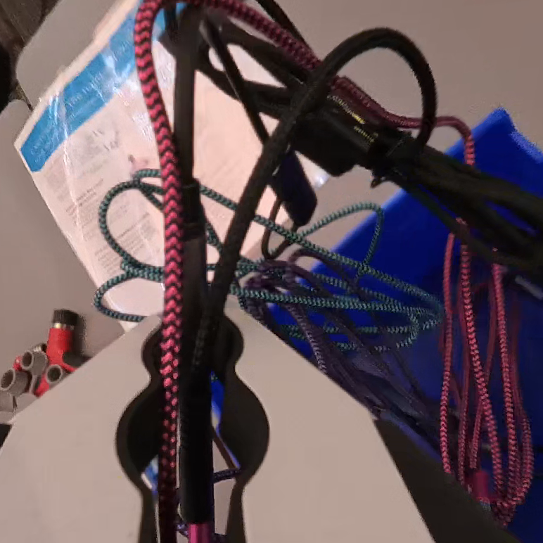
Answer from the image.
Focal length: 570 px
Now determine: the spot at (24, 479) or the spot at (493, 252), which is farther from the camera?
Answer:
As for the spot at (24, 479) and the spot at (493, 252), the farther away is the spot at (493, 252).
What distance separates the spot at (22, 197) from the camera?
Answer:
The z-distance from the camera to the spot at (22, 197) is 59 cm.
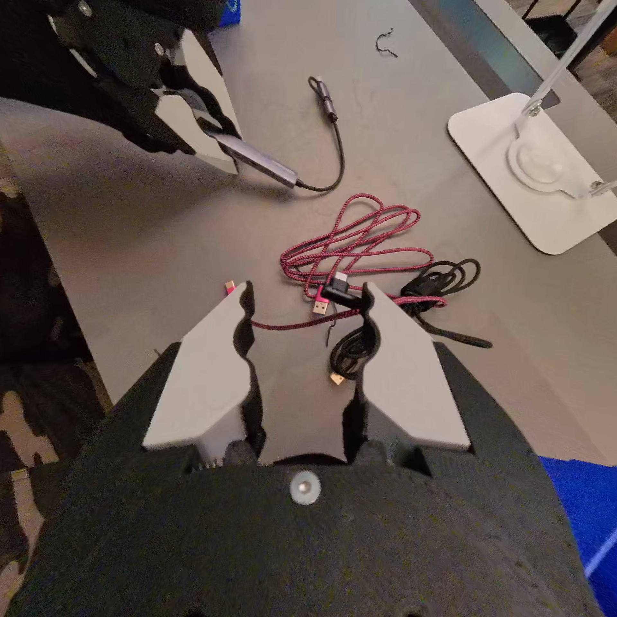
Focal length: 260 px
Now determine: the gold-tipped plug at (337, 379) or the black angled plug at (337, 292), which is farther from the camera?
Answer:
As for the gold-tipped plug at (337, 379) and the black angled plug at (337, 292), the farther away is the gold-tipped plug.
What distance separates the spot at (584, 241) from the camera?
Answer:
The z-distance from the camera to the spot at (584, 241) is 33 cm.
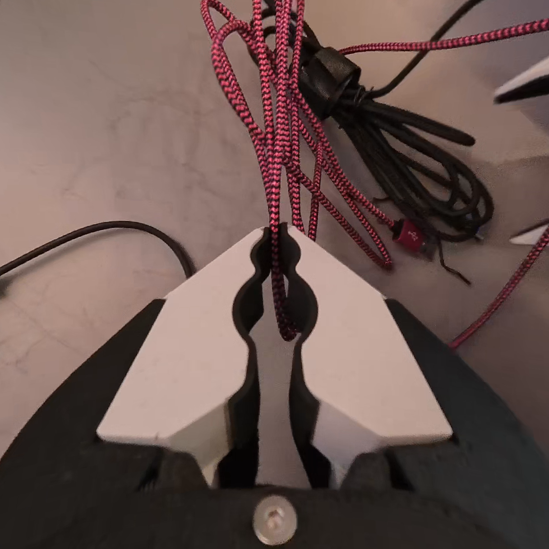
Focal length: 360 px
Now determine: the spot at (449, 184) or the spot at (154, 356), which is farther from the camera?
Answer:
As for the spot at (449, 184) and the spot at (154, 356), the farther away is the spot at (449, 184).
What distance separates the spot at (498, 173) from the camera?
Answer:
The z-distance from the camera to the spot at (498, 173) is 22 cm.
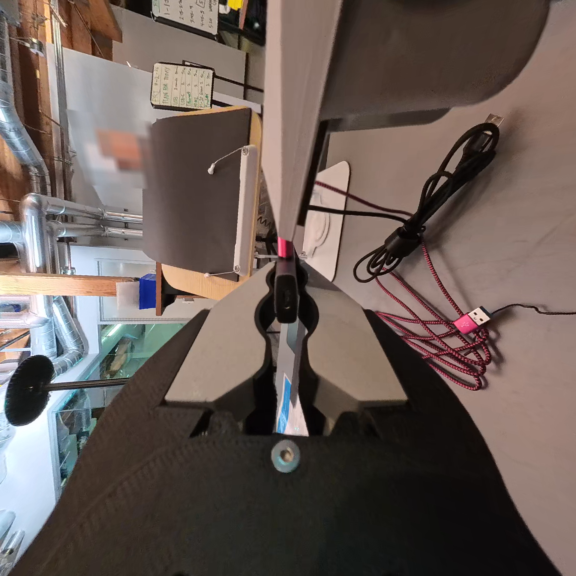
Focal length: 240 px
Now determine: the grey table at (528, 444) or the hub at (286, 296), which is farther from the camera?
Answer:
As for the grey table at (528, 444) and the hub at (286, 296), the farther away is the grey table.
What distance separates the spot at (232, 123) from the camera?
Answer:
The z-distance from the camera to the spot at (232, 123) is 40 cm.
